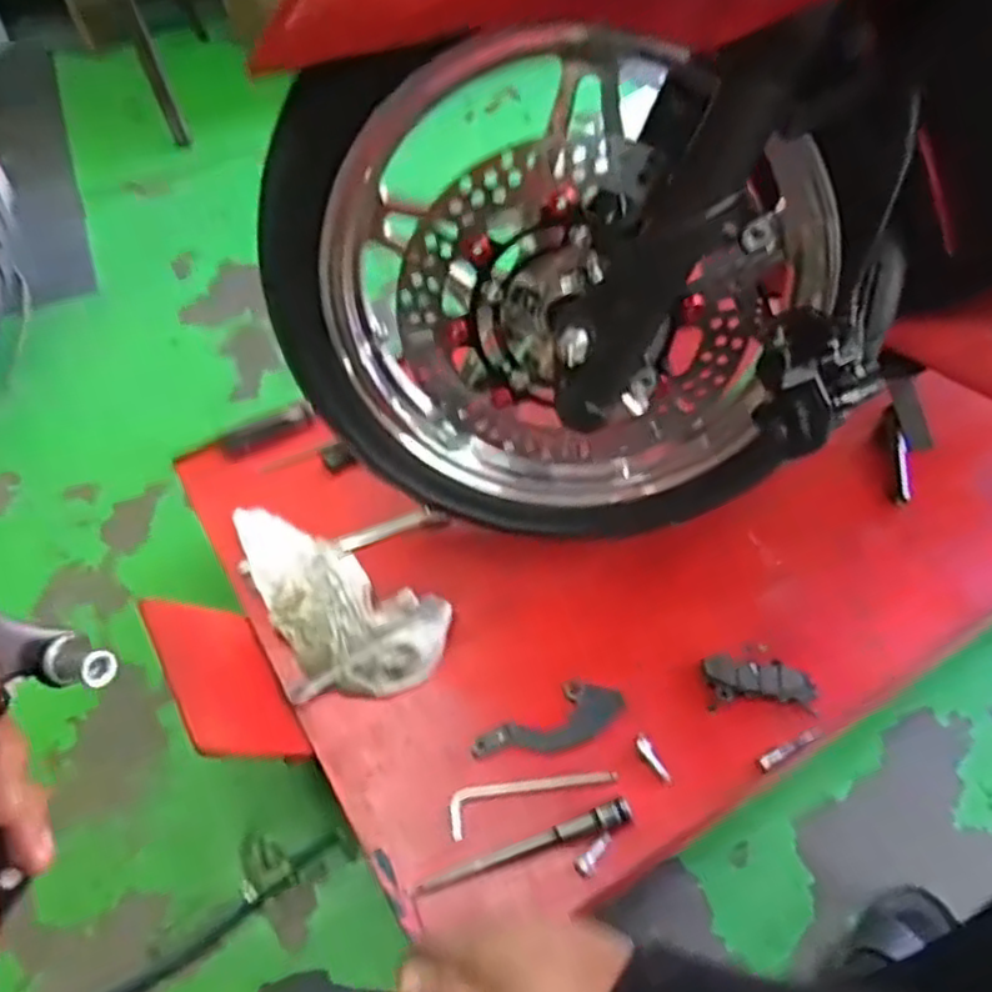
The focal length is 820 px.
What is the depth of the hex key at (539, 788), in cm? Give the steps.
Edges: (450, 835), (615, 772)
Real size ≈ 14.3 cm
Apparent size = √((615 - 450)² + (835 - 772)²) = 177 px
Depth = focal length · real size / apparent size = 820 · 14.3 / 177 = 66.2 cm
